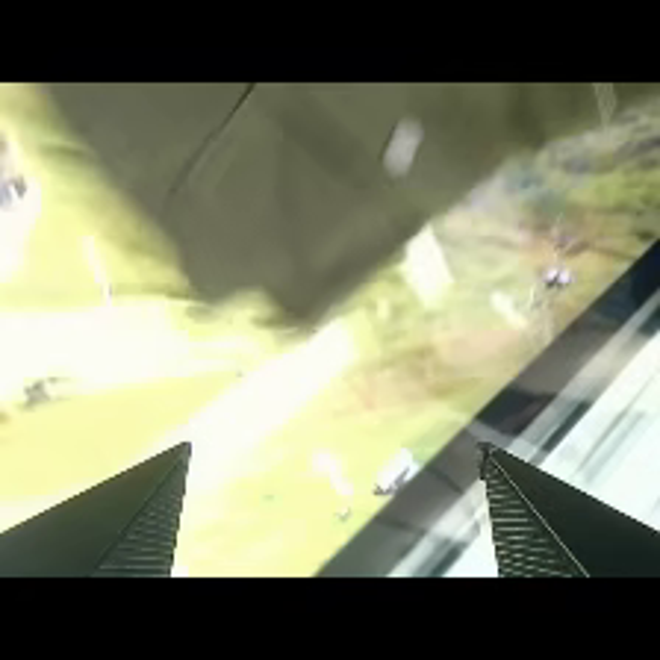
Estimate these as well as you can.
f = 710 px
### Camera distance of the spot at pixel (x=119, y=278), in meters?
0.303 m.

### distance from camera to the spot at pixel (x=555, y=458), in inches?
19.1 in.

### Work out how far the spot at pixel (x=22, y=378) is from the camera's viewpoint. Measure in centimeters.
28.1 cm.

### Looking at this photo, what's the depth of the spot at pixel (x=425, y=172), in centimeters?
40.7 cm.

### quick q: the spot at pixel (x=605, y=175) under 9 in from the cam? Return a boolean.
False

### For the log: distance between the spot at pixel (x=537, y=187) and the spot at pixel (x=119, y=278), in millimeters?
296 mm.

